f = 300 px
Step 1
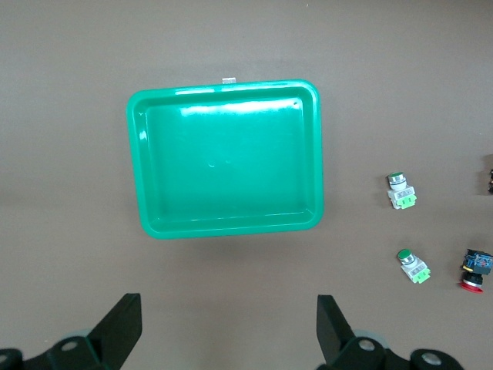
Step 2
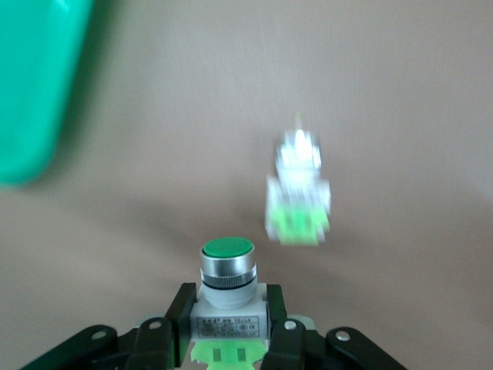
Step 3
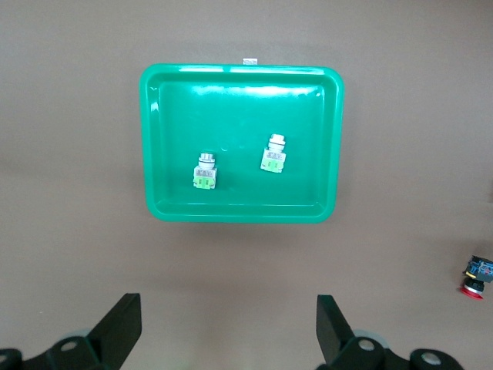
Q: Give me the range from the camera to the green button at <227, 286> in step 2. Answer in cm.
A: 14
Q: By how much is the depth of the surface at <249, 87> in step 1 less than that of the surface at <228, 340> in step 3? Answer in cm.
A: 12
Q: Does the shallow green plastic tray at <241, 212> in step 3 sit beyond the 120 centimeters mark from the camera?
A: No.
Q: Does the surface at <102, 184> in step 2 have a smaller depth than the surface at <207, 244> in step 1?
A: Yes.
